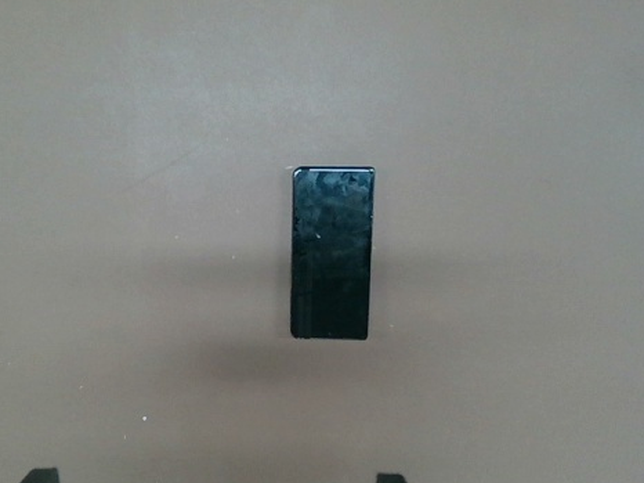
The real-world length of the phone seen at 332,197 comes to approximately 15.5 cm.
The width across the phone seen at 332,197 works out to 7.1 cm.
